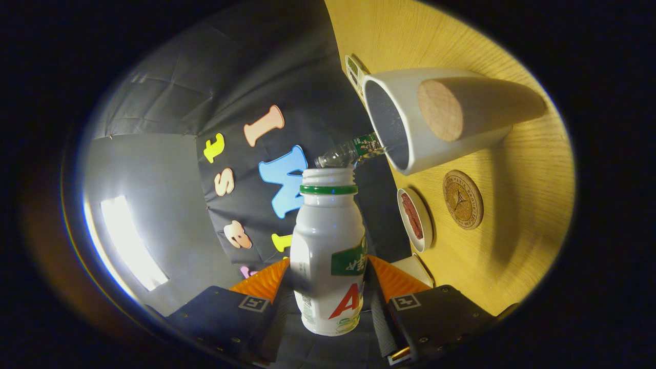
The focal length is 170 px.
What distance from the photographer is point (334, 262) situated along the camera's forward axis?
0.309 feet

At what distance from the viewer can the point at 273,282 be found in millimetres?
88

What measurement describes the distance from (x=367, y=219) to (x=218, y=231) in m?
1.052

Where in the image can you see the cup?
(404,97)

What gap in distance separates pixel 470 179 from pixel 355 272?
167mm

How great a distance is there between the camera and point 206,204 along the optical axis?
99.0 cm

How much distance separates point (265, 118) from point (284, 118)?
125 millimetres

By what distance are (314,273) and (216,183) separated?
1.159 meters

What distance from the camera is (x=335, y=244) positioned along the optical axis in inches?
3.71

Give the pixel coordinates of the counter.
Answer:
(512, 215)

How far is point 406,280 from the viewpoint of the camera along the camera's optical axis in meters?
0.087

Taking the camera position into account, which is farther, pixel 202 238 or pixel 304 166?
pixel 202 238

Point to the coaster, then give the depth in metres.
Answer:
[463,199], 0.166 metres

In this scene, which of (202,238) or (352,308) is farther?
(202,238)

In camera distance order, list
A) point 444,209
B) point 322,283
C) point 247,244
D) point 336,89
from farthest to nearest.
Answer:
1. point 247,244
2. point 336,89
3. point 444,209
4. point 322,283

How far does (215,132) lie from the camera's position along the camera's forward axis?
0.861 meters

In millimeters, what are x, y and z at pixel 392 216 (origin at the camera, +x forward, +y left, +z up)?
(734, -273, -135)

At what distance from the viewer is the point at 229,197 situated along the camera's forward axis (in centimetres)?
92.7

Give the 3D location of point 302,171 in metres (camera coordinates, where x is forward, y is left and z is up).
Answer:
(0.804, 0.153, 0.110)

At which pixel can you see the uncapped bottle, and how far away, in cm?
[328,255], 9.3 cm

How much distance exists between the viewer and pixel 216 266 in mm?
1043
